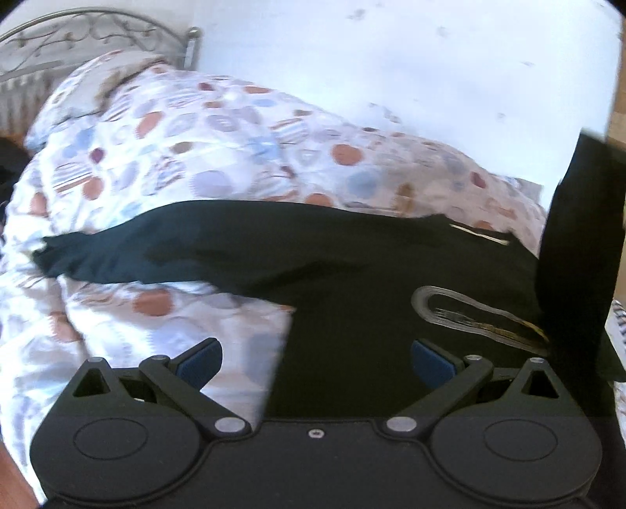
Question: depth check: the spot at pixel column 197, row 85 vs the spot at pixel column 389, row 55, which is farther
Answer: spot at pixel column 389, row 55

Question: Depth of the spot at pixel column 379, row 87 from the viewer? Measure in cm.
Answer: 116.3

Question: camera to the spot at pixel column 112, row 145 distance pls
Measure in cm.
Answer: 43.5

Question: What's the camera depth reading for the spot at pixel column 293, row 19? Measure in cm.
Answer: 106.7

